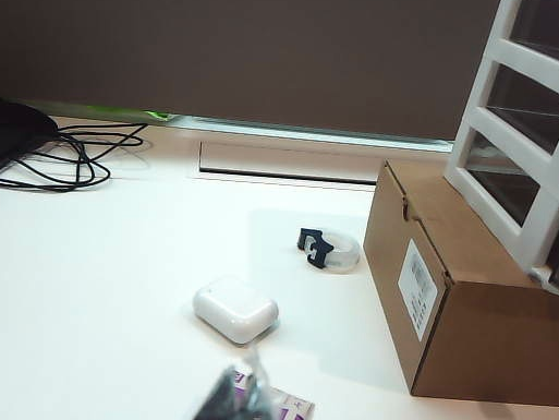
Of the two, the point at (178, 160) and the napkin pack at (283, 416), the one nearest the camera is the napkin pack at (283, 416).
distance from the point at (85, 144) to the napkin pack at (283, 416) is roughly 17.3 in
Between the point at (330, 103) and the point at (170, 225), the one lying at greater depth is the point at (330, 103).
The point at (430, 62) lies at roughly 26.2 in from the camera.
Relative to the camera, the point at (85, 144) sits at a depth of 22.9 in.
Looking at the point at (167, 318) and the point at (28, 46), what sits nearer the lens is the point at (167, 318).
